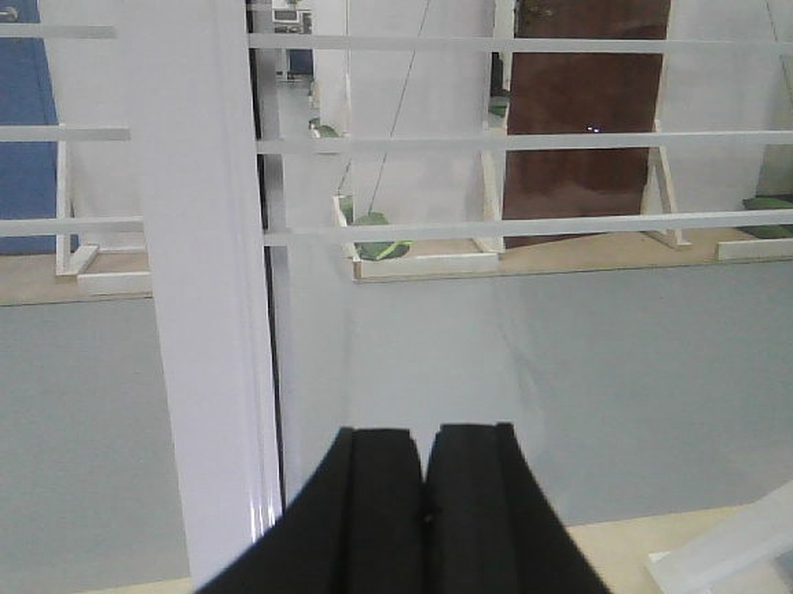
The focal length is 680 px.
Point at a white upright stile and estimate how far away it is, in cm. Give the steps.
Pixel: (208, 275)
Endpoints: (152, 294), (266, 285)
Size in the image = √((266 - 152)² + (294 - 285)²) = 114 px
Real size ≈ 8.1 cm
Distance from the camera = focal length · real size / size in the image = 680 · 8.1 / 114 = 48.3 cm
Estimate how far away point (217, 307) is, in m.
0.501
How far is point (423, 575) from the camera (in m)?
0.080
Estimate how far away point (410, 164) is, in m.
0.495
